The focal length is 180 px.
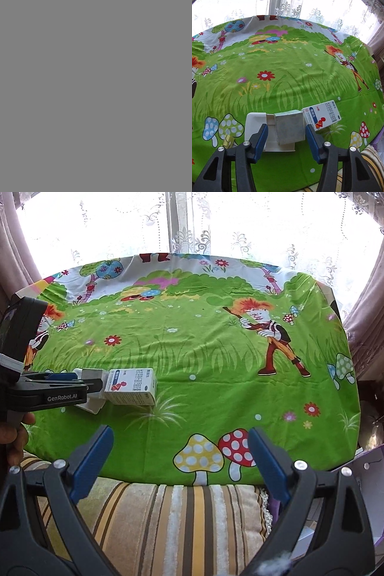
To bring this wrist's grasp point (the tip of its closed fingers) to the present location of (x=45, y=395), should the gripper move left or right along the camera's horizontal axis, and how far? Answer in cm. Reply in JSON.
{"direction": "left", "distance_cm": 11.7}

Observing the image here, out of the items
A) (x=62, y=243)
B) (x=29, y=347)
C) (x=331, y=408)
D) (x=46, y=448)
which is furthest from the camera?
(x=62, y=243)

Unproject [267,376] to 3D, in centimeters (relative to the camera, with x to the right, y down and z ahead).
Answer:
(13.2, -1.2, 29.8)

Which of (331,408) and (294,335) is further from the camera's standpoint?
(294,335)

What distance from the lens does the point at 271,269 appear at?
0.49m

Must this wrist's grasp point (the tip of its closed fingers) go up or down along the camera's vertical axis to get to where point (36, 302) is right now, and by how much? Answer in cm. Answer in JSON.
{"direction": "up", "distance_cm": 10.1}

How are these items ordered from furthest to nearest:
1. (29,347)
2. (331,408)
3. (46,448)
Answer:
(29,347)
(331,408)
(46,448)

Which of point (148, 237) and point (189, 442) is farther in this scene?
point (148, 237)

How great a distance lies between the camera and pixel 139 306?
16.37 inches

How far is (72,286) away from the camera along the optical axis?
460mm

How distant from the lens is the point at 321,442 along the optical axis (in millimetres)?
227

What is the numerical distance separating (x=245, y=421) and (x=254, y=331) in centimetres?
20.5

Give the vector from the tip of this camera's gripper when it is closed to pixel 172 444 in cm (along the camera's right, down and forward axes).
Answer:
(-1.8, 5.1, 10.5)

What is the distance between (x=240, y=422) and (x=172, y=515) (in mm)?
160

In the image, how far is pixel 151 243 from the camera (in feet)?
1.74

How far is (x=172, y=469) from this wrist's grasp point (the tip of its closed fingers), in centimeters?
11.9

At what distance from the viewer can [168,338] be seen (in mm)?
345

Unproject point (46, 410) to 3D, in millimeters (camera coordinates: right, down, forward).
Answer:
(-262, 53, 248)

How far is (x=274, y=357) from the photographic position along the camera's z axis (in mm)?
323

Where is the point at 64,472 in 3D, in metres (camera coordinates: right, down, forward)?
(-0.057, 0.041, 0.060)

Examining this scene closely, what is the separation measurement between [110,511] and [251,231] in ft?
2.57

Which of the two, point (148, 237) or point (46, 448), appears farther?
point (148, 237)

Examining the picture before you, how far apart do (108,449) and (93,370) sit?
7.10 inches

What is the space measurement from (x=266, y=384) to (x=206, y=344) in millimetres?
132

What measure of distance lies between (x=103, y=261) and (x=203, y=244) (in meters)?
0.36

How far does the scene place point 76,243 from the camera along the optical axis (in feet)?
1.43

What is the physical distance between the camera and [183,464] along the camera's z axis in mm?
220
